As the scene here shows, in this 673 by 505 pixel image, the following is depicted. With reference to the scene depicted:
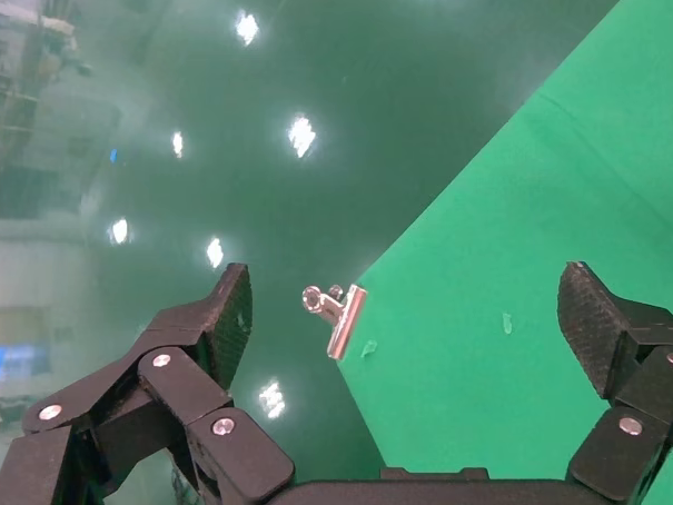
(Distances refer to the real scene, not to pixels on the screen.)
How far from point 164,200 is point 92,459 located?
2.288 ft

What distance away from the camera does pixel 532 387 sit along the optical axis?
0.331m

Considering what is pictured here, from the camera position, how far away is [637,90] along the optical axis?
0.286 m

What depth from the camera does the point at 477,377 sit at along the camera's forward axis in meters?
0.363

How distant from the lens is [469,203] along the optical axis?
37.0 centimetres

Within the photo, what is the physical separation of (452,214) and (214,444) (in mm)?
325

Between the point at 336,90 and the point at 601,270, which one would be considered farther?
the point at 336,90

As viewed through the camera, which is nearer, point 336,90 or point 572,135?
point 572,135

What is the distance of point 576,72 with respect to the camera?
1.028 ft

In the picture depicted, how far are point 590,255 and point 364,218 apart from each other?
0.205m

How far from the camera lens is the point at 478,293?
36.3cm

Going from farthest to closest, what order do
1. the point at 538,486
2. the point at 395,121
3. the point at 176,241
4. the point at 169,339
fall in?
the point at 176,241 > the point at 395,121 > the point at 169,339 > the point at 538,486

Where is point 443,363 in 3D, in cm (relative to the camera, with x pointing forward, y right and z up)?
(38.5, 8.7, -8.9)

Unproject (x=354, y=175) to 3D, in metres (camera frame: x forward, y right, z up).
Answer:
(0.461, 0.018, 0.074)

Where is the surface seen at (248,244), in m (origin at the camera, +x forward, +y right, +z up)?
(0.584, -0.102, 0.010)

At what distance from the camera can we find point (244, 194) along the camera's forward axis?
0.594m

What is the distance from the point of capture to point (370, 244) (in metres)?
0.445

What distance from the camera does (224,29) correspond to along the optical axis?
0.639m

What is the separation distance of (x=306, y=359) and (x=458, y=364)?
18.4cm

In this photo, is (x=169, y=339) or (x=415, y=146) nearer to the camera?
(x=169, y=339)

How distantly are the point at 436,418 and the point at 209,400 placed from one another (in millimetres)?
330

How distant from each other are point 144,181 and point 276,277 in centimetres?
38.8

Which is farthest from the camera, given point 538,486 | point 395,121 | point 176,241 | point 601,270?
point 176,241
